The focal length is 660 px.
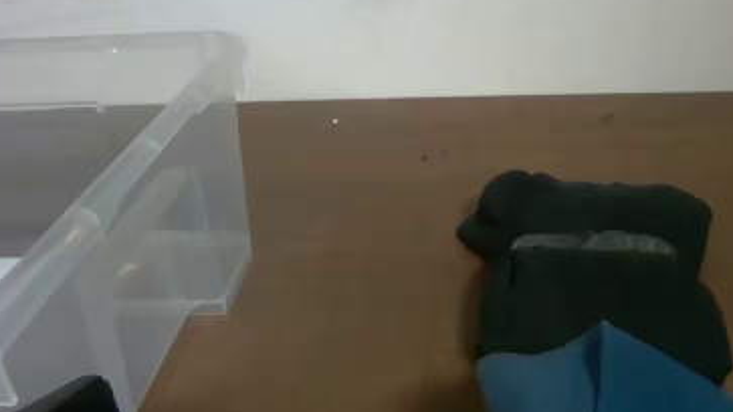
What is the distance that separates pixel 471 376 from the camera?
0.328 m

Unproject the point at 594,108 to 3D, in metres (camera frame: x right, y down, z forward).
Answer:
(0.206, -0.088, 0.571)

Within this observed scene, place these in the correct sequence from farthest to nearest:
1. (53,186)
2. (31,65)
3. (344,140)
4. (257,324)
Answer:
(344,140) > (53,186) > (31,65) > (257,324)

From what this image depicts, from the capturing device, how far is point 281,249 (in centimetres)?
43.5

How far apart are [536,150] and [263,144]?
229 mm

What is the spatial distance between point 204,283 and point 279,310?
0.045 metres

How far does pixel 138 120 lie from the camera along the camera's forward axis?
41.5 cm

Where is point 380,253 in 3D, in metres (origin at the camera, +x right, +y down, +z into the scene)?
(0.010, 0.030, 0.420)

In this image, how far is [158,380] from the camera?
349 millimetres

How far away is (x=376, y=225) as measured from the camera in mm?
450

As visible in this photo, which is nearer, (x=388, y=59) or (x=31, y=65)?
(x=31, y=65)

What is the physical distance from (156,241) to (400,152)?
0.250 meters

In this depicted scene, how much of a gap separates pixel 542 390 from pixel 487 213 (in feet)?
0.652

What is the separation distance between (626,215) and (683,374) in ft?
0.586

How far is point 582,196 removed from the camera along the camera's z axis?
0.397 meters

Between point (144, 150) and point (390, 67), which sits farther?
point (390, 67)

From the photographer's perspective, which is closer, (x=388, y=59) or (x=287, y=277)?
(x=287, y=277)

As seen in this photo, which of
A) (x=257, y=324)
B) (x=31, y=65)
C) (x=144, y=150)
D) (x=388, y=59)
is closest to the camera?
(x=144, y=150)

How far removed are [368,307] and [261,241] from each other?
104mm

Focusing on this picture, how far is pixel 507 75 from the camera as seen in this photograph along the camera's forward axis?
59.8 cm

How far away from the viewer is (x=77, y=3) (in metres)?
0.617

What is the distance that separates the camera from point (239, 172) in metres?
0.400

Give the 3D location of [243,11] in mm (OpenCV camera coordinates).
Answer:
(-110, -177, 599)
